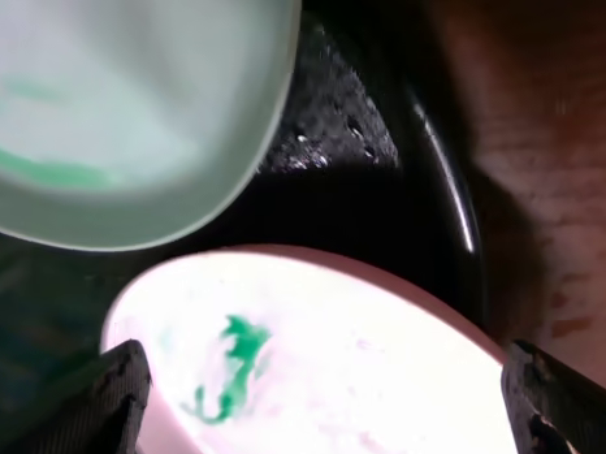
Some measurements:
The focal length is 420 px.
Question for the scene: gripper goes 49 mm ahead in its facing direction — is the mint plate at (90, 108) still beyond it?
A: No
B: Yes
B
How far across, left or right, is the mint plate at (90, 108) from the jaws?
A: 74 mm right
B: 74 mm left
B
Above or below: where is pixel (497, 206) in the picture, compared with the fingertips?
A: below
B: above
B
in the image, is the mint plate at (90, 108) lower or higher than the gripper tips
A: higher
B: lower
A
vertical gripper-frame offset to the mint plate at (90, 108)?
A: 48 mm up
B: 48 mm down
A
